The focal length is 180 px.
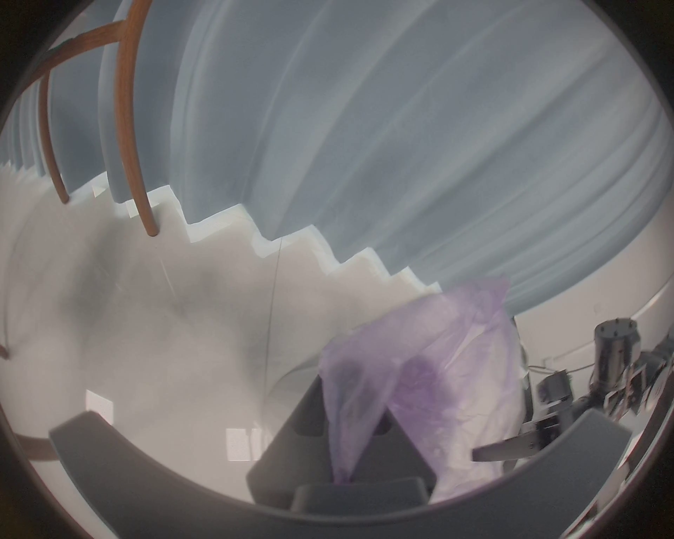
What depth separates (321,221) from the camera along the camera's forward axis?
446mm

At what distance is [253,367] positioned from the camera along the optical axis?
0.972ft

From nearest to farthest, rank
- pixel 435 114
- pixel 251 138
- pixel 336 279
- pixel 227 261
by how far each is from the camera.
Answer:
pixel 435 114
pixel 251 138
pixel 227 261
pixel 336 279

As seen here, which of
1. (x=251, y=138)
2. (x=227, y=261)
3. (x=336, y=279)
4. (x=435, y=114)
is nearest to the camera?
(x=435, y=114)

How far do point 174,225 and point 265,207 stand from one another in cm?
22.5

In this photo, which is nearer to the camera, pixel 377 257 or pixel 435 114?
pixel 435 114

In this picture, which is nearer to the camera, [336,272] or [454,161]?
[454,161]

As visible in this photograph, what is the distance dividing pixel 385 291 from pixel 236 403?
0.537 metres

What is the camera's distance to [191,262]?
12.47 inches

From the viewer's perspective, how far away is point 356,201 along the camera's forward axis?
36.8cm

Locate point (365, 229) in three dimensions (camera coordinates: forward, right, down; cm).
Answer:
(38.2, 6.0, -8.6)

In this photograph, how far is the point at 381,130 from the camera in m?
0.281

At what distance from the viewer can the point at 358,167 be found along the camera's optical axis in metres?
0.335

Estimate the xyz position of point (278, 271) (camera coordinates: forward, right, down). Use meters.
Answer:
(0.431, -0.142, 0.003)

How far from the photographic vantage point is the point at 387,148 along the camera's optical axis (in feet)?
0.950

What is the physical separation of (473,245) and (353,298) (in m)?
0.433

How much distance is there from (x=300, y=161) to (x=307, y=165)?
0.75 inches

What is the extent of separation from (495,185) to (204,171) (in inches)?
23.80

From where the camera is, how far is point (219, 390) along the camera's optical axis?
0.244 meters

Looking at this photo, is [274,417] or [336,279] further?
[336,279]

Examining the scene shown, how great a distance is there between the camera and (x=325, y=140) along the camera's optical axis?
24.7cm

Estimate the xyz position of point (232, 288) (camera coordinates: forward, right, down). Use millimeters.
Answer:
(348, -219, 39)

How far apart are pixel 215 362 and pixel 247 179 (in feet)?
1.230
